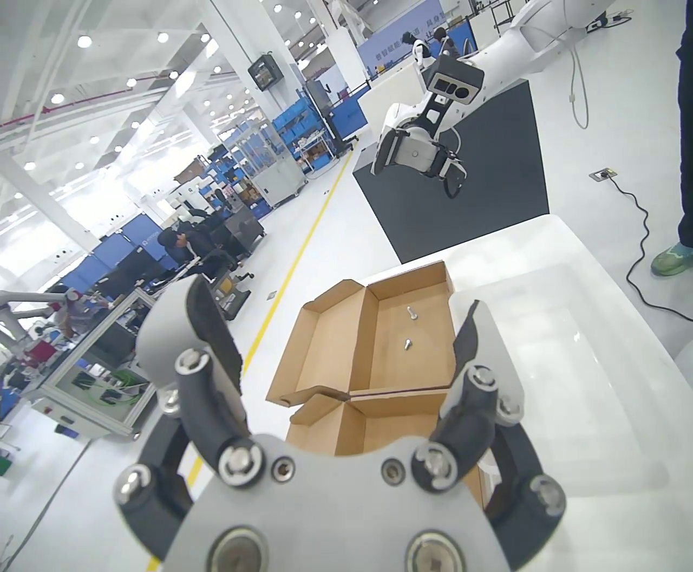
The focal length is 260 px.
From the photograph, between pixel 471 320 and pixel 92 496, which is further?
pixel 92 496

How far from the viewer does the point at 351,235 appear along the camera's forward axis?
2861 mm

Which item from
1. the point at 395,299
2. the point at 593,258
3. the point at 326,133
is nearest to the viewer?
the point at 593,258

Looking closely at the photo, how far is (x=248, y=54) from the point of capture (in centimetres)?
466.5

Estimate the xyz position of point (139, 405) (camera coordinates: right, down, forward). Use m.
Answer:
(-1.921, 1.127, 2.410)

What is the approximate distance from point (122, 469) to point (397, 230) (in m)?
2.962

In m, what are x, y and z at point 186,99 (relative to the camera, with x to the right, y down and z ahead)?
(-3.776, -4.714, 6.151)

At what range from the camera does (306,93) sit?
5311 mm

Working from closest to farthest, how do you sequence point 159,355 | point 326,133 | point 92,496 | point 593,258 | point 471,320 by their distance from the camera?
1. point 159,355
2. point 471,320
3. point 593,258
4. point 92,496
5. point 326,133

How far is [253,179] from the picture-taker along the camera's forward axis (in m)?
5.638

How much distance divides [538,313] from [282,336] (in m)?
1.936

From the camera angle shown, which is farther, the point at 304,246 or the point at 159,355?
the point at 304,246

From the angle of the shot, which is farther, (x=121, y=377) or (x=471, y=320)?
(x=121, y=377)

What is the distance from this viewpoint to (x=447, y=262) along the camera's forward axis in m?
0.703

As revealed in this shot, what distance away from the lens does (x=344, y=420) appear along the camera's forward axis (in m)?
0.475

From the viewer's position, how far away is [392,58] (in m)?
5.226

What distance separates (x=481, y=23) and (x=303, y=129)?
3.749 metres

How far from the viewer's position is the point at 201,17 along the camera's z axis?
431.4 centimetres

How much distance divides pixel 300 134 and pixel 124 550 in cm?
658.6

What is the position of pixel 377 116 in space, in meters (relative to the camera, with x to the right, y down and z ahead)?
(0.172, -0.757, 1.111)

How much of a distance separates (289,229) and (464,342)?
14.669 ft

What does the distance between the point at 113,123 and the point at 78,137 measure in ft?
2.823

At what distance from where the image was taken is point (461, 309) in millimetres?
485
